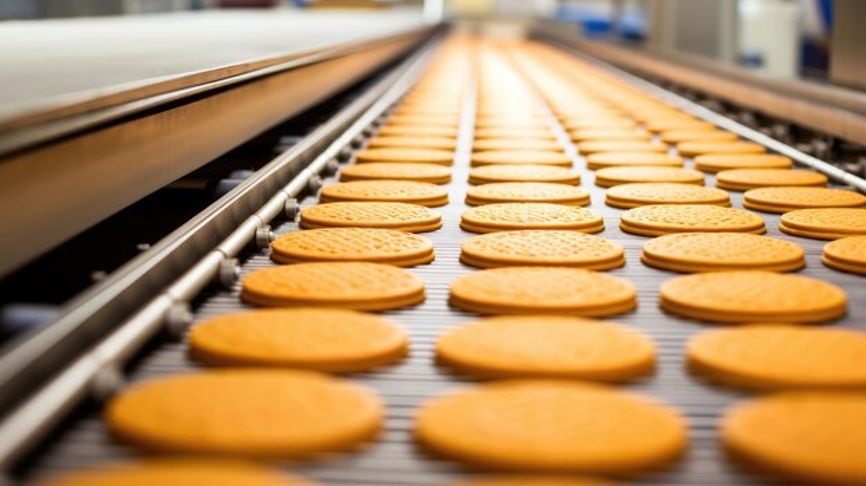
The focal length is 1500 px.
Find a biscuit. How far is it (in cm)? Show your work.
Pixel: (246, 414)
Edge pixels: (105, 414), (379, 414)
Span in the image = 379 - 105 = 274 px
Real span: about 6.5 cm
Depth = focal length * real span / span in the image = 1500 * 6.5 / 274 = 35.6 cm
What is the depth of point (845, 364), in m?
0.395
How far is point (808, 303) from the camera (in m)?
0.457
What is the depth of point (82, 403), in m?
0.376
